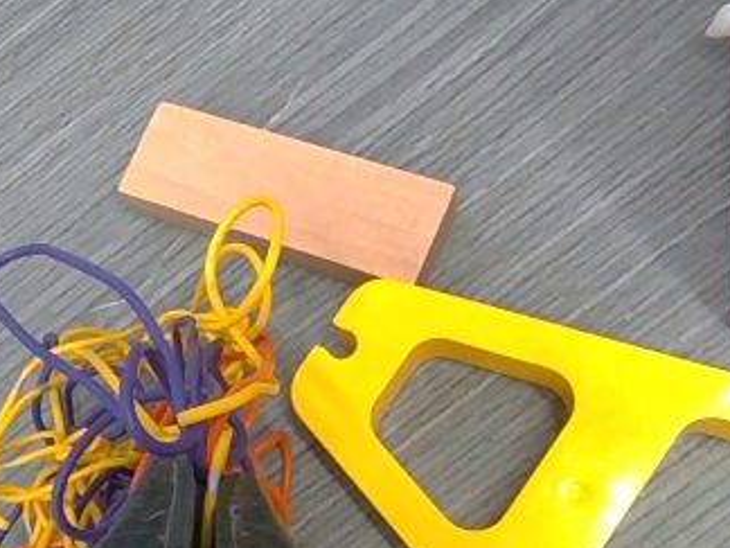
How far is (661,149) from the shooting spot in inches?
9.12

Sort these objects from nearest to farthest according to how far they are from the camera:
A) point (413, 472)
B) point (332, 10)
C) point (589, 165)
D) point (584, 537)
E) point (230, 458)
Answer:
1. point (230, 458)
2. point (584, 537)
3. point (413, 472)
4. point (589, 165)
5. point (332, 10)

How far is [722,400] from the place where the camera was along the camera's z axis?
0.195m

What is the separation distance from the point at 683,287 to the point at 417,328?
0.059 metres

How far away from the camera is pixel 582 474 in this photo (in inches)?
7.59

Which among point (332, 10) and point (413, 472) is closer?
point (413, 472)

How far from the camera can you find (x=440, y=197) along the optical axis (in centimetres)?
21.9

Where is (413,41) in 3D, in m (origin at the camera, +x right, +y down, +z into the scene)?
(0.010, -0.056, 0.249)

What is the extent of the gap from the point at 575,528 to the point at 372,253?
7.1 cm

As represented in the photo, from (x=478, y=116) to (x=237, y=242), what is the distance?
64 millimetres

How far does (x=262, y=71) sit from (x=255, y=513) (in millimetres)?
155

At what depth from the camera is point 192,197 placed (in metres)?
0.228

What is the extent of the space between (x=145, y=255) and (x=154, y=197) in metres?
0.017

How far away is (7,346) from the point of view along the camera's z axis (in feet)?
0.768

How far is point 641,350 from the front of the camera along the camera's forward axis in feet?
0.655

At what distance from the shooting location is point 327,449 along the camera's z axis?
8.49 inches

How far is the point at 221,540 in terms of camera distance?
0.356ft

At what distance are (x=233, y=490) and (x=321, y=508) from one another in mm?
87

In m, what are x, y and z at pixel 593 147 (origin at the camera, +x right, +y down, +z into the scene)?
(0.050, -0.028, 0.234)

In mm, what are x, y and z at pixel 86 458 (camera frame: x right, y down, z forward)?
(-48, 32, 162)

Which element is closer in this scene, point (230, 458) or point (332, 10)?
point (230, 458)

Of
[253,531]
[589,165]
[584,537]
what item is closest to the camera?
[253,531]

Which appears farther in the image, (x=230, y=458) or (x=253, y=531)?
(x=230, y=458)
